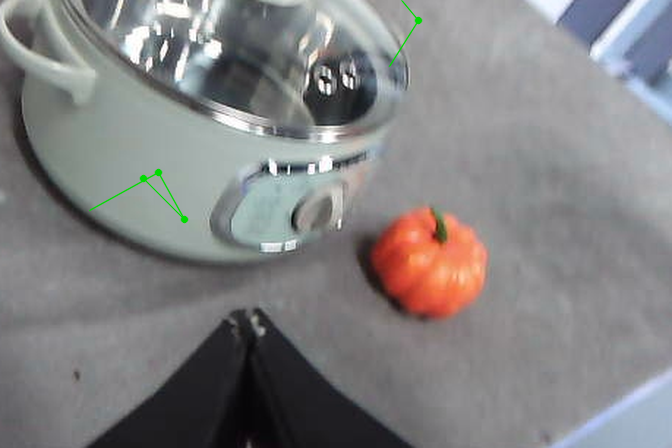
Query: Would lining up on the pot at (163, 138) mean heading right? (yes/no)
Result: No.
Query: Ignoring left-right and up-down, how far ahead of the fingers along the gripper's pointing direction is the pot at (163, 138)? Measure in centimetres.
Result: About 23.2cm.
